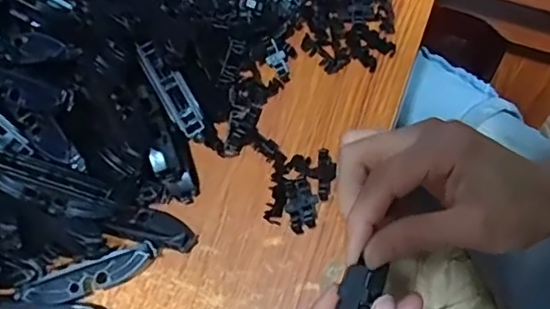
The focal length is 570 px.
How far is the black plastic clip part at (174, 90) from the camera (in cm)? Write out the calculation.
Edges: (145, 43), (199, 138)
True span ≈ 7.1 cm
Apparent span = √((199 - 145)² + (138 - 43)²) = 109 px
Depth = focal length × true span / apparent span = 570 × 7.1 / 109 = 37.1 cm
